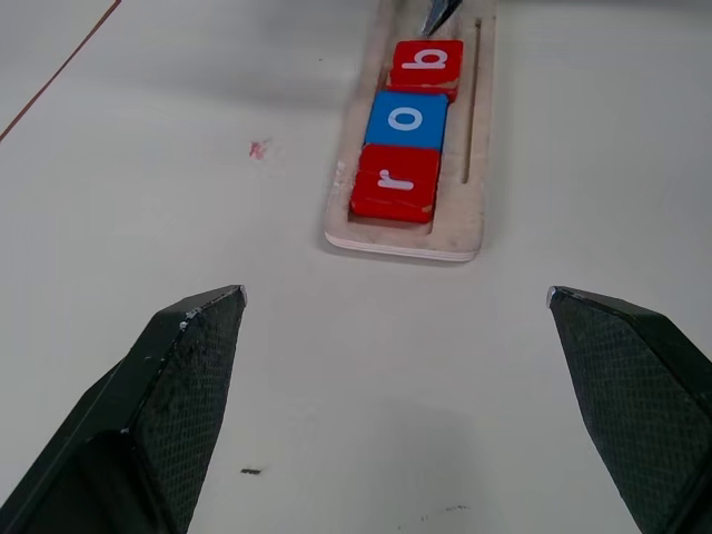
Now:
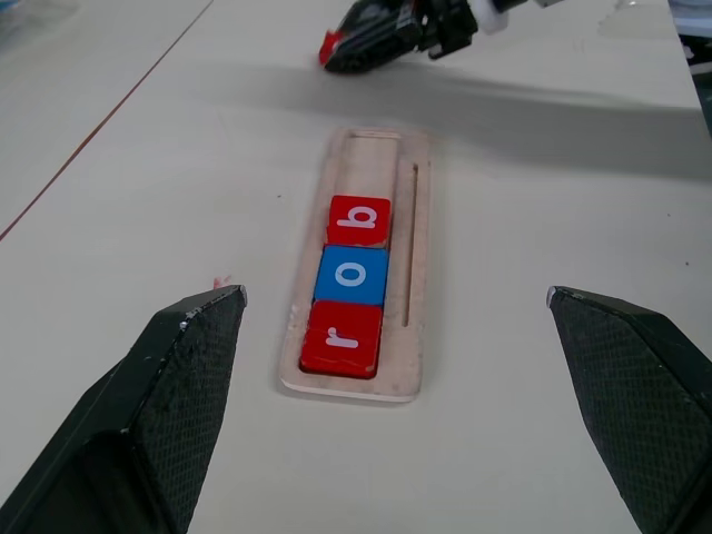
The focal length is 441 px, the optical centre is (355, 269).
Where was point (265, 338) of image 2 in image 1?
[308, 191]
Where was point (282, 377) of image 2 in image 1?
[326, 231]
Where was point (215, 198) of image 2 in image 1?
[252, 53]
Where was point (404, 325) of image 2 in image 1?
[463, 182]
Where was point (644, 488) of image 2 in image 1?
on the gripper
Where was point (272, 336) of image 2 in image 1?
[315, 190]
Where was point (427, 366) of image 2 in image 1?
[489, 225]
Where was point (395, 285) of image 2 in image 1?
[454, 141]
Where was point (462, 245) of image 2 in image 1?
[531, 102]
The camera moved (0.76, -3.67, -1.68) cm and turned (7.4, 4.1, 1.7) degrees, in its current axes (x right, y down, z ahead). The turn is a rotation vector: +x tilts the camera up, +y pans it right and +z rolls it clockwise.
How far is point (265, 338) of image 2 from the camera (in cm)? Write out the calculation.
Same point in image 1: (308, 191)
Lens distortion: small
Without the rotation = (308, 191) rotated by (-7.4, -4.1, -1.7) degrees = (275, 250)
Shift in y = 250 - 338 = -88 px
Pixels from centre = 250 - 269 = -19 px
Depth = (focal length * move down - pixels from centre * move ahead) / shift = (441 * (-3.67) - (-19) * (-1.68)) / (-88) = (-1618.47 - 31.92) / (-88) = -1650.39 / (-88) = 18.8 cm
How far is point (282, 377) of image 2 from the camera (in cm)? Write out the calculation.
Same point in image 1: (326, 231)
Lens distortion: small
Without the rotation = (326, 231) rotated by (-7.4, -4.1, -1.7) degrees = (294, 289)
Shift in y = 289 - 377 = -88 px
Pixels from centre = 289 - 269 = 20 px
Depth = (focal length * move down - pixels from centre * move ahead) / shift = (441 * (-3.67) - 20 * (-1.68)) / (-88) = (-1618.47 - (-33.6)) / (-88) = -1584.87 / (-88) = 18.0 cm
